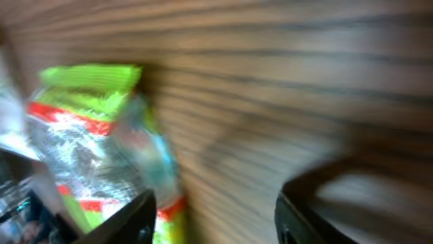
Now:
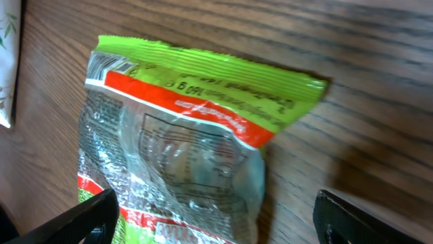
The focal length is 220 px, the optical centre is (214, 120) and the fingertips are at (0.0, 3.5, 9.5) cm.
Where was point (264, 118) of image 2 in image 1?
[94, 112]
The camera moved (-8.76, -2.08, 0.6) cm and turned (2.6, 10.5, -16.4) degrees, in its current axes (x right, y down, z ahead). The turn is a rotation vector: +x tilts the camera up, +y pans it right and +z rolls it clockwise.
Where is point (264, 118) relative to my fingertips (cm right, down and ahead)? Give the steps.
Same point in image 1: (94, 112)
Lens distortion: small
Corrected for the turn = (94, 112) rotated by (-2.6, -10.5, 16.4) degrees = (43, 78)
Shift in x = 43 - 264 = -221 px
Pixels from centre = 43 - 214 = -171 px
Depth = (focal length · move right - pixels from centre · move ahead) / shift = (220 · (-8.76) - (-171) · 0.6) / (-221) = (-1927.2 - (-102.6)) / (-221) = -1824.6 / (-221) = 8.3 cm
Right of the camera = (x - centre x) · depth / focal length = (264 - 214) · 8.3 / 220 = 1.9 cm
Down from the camera = (y - centre y) · depth / focal length = (118 - 120) · 8.3 / 220 = -0.1 cm
From the fingertips = (right, down, depth) - fingertips = (1.9, -0.1, 8.3) - (0.0, 3.5, 9.5) = (1.9, -3.6, -1.2) cm
Would closing now pinch that exact spot? no
